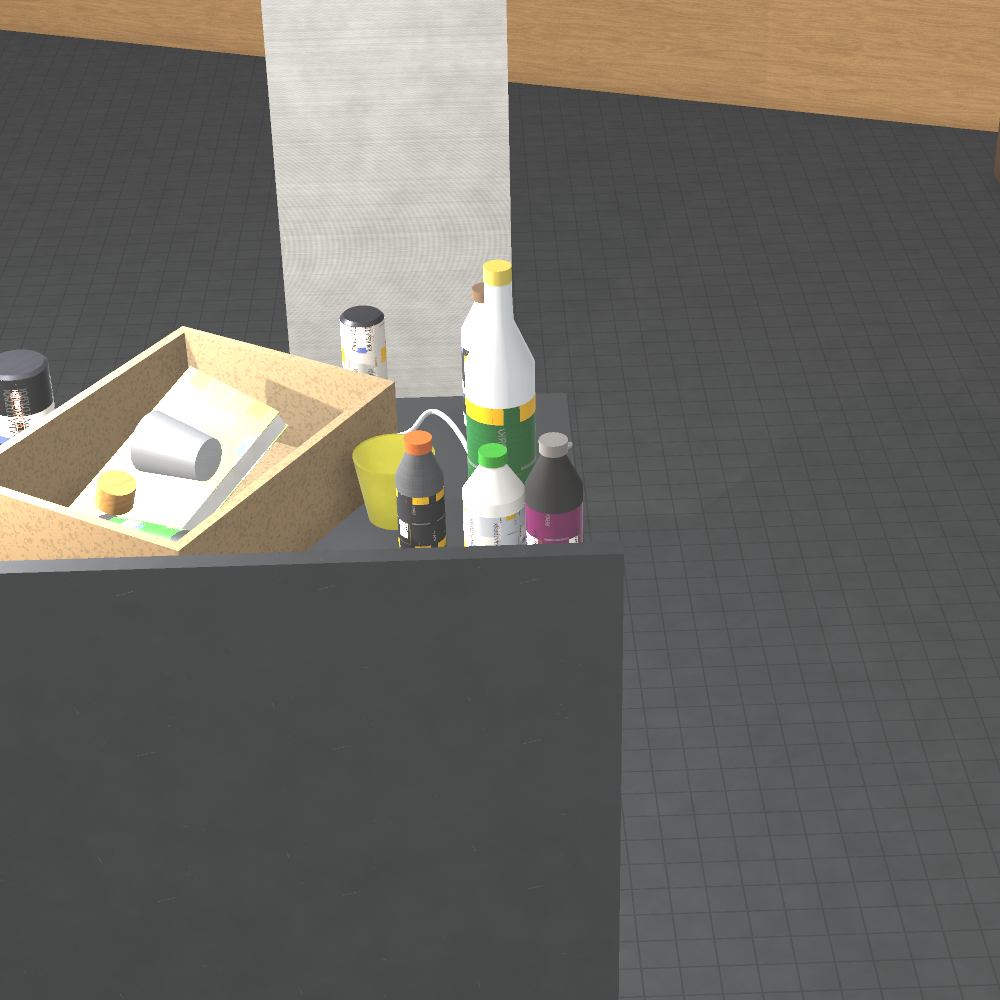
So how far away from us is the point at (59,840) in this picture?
6.5 ft
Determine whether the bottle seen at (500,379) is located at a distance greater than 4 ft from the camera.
yes
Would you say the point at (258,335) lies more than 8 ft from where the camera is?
yes
